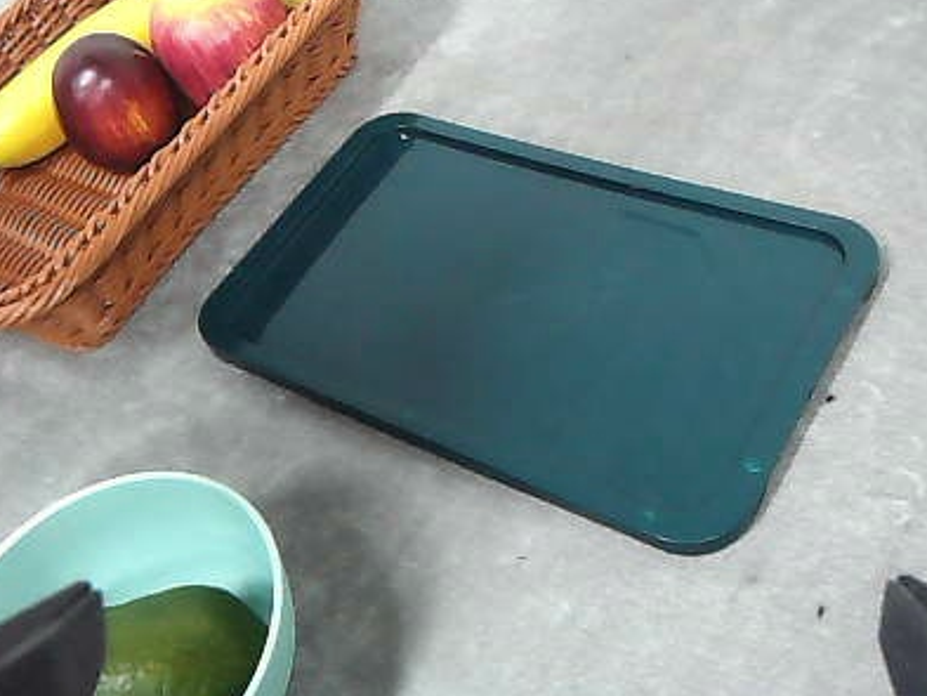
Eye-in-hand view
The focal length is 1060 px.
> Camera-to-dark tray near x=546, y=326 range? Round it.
I'd estimate 0.44 meters.
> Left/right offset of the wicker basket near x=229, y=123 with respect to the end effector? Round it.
0.13 meters left or so.
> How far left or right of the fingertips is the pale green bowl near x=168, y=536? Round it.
Around 0.12 meters left.
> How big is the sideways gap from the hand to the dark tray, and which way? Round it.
Maybe 0.02 meters right.
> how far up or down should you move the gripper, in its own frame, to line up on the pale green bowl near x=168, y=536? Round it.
Move the gripper 0.13 meters down.
